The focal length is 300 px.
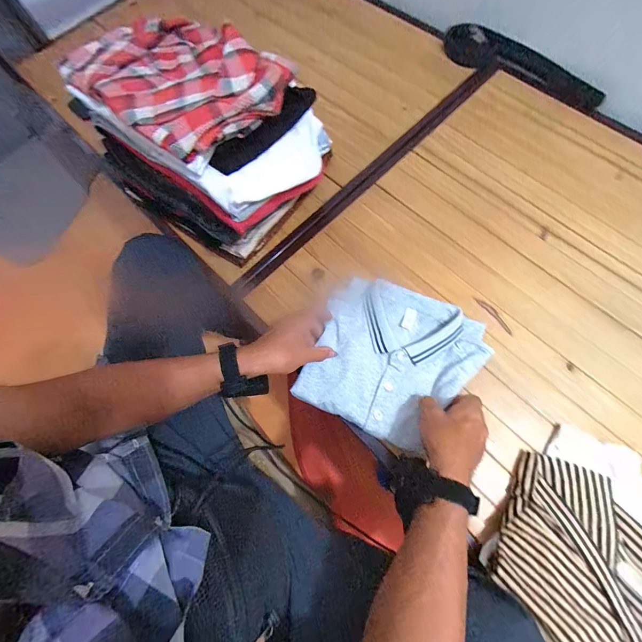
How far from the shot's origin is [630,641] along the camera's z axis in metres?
0.336

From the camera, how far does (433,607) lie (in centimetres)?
25.9

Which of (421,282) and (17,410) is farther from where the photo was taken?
(421,282)

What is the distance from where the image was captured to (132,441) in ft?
1.181

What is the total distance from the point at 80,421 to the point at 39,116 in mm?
879

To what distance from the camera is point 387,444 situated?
430 millimetres

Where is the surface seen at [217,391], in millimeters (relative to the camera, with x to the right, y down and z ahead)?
(-139, 96, 408)

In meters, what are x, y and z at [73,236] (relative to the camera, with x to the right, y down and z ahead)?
(-0.959, -0.329, 1.188)

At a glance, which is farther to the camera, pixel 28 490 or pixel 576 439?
pixel 576 439

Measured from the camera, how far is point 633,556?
14.04 inches

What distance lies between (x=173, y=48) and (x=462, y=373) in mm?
631

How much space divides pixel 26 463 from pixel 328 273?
44.0cm

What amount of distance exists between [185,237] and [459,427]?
55.0 cm

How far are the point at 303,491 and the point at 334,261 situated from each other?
1.507 ft

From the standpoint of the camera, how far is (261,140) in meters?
0.446

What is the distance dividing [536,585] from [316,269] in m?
0.524

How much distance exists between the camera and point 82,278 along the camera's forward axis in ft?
4.313

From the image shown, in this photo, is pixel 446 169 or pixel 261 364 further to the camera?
pixel 446 169

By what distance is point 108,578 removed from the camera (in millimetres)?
233

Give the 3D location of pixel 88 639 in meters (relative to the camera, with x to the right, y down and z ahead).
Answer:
(-0.154, 0.211, 0.201)

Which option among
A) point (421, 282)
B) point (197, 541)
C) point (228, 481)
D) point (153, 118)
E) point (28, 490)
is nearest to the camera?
point (28, 490)

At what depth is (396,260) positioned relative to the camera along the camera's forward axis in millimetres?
588

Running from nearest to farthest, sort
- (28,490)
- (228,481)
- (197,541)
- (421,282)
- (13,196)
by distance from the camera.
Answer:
(28,490) → (197,541) → (228,481) → (421,282) → (13,196)
